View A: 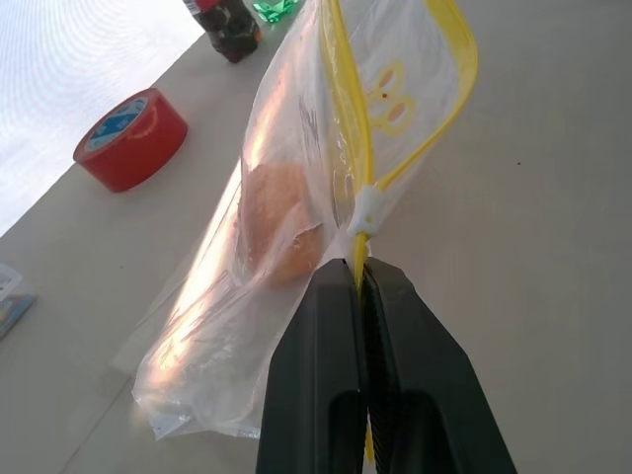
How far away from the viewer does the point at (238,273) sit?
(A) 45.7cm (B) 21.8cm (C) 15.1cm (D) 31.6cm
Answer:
(B) 21.8cm
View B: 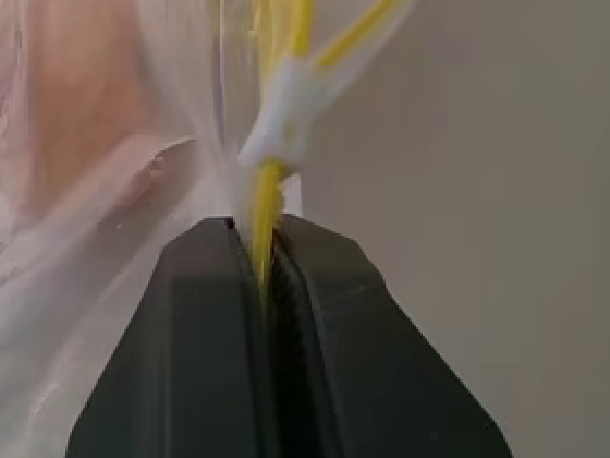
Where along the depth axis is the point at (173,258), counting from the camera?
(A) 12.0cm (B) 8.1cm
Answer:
(B) 8.1cm
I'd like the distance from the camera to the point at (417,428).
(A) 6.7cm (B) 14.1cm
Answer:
(A) 6.7cm
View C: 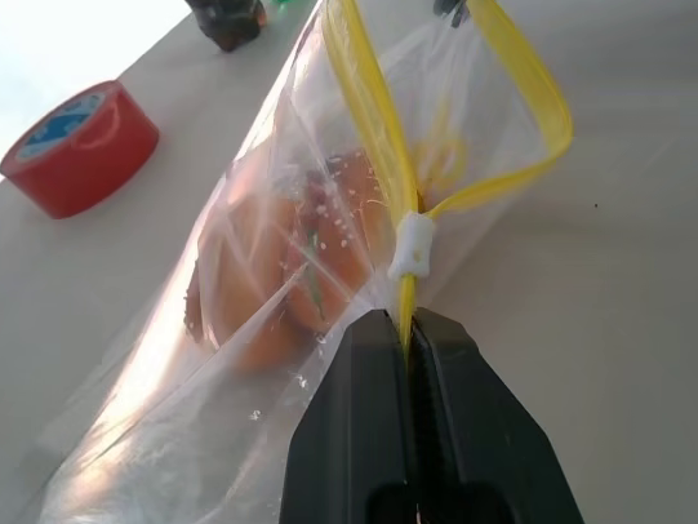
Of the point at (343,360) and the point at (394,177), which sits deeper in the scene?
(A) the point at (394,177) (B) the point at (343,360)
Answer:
(A) the point at (394,177)
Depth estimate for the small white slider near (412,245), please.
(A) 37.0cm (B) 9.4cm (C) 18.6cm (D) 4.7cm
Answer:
(B) 9.4cm
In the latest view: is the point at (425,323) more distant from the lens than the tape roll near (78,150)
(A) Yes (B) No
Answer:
(B) No
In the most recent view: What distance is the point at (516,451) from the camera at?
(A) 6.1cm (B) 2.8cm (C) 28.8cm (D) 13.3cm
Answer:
(A) 6.1cm
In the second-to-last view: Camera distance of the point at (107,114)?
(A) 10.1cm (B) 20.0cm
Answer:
(B) 20.0cm
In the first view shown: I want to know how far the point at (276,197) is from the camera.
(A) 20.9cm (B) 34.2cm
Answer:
(A) 20.9cm
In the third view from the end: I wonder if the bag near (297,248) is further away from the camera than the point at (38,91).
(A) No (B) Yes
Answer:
(A) No
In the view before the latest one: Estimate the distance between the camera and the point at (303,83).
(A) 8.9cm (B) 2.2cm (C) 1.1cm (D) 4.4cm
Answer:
(A) 8.9cm
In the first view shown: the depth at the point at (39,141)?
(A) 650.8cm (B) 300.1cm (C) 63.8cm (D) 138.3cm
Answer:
(C) 63.8cm
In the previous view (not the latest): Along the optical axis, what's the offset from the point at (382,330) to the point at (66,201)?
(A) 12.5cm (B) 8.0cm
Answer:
(A) 12.5cm
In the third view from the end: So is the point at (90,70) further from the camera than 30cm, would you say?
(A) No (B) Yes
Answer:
(B) Yes
